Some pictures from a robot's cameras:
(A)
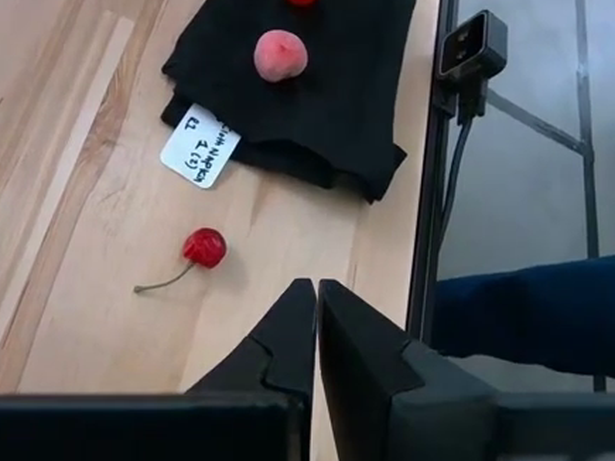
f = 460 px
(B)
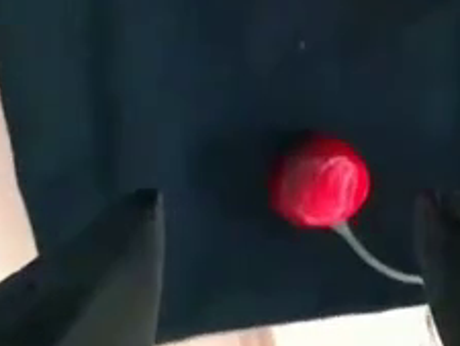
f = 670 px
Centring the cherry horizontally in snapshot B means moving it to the left.
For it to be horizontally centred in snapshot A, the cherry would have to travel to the right.
